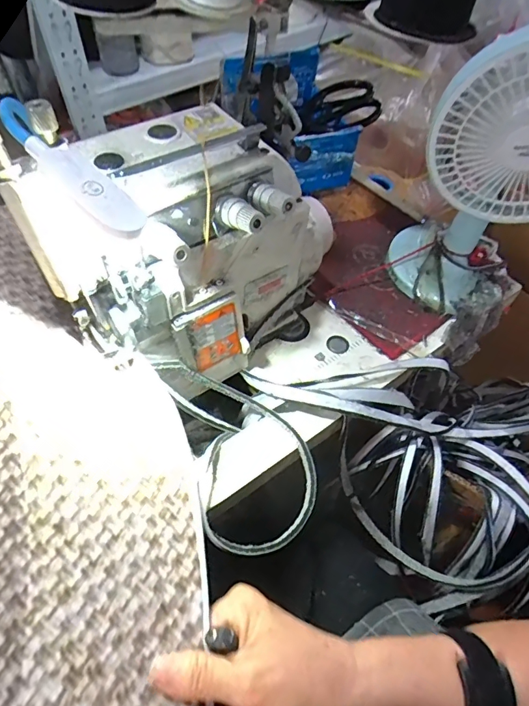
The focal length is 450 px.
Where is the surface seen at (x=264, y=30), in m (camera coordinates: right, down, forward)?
(0.000, -0.440, 0.623)

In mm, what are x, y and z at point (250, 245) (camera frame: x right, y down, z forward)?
(-13, -97, 410)

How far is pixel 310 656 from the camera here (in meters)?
0.259

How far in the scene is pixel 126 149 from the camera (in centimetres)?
36.9

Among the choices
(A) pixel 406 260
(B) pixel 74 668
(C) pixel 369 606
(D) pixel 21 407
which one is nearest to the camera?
(B) pixel 74 668

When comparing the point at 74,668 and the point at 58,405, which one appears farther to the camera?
the point at 58,405

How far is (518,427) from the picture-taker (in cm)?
59.4

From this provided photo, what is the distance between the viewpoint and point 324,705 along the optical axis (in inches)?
9.77

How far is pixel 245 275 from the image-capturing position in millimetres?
440

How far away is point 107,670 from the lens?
251 millimetres

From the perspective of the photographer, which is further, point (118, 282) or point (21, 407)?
point (118, 282)

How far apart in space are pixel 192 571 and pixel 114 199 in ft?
0.787

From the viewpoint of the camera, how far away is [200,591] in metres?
0.282

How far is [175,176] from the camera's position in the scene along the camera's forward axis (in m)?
0.354

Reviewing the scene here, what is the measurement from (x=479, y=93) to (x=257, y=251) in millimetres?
238

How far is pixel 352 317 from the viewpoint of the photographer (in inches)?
21.50

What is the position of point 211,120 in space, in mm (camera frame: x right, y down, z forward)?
(-47, -206, 403)

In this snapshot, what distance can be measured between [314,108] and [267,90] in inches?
12.22

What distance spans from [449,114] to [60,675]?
1.710 ft

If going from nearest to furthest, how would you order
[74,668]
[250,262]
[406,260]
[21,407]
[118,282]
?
[74,668] → [21,407] → [118,282] → [250,262] → [406,260]

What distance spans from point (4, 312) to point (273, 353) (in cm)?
27.4

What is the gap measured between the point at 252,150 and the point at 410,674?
1.291 feet
